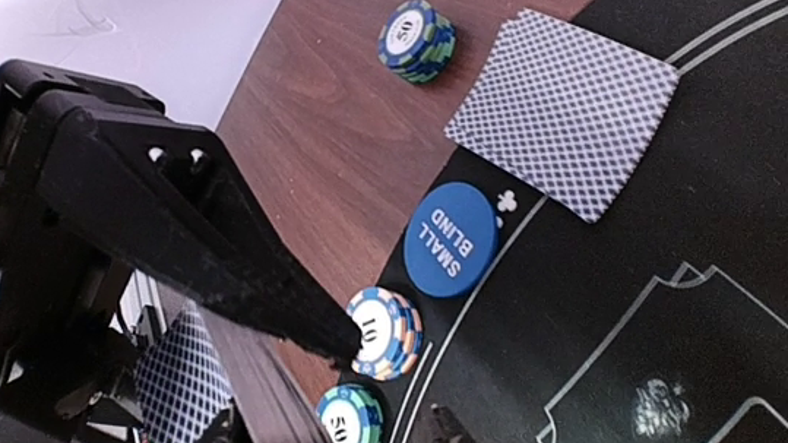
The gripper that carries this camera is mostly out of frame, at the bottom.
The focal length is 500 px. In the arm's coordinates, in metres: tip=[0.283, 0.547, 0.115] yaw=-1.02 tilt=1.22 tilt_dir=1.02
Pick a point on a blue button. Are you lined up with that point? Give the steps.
Blue button: at (452, 239)
Spot straight below the gripper: (552, 419)
Error right in the image ≈ -0.029 m
Error up in the image ≈ 0.080 m
Image right, in the arm's axes = (cos(yaw), sin(yaw)) = (cos(-1.02), sin(-1.02)) = (0.523, -0.852)
Image up, in the arm's axes = (-sin(yaw), cos(yaw)) = (0.852, 0.523)
Move = error right × image right + error up × image up = -0.029 × (0.523, -0.852) + 0.080 × (0.852, 0.523) = (0.053, 0.067) m
Target = tip + move = (0.283, 0.547) + (0.053, 0.067) = (0.336, 0.614) m
Length of the move = √(0.053² + 0.067²) = 0.085 m
Lined up (within 0.02 m)? 0.085 ≥ 0.02, so no
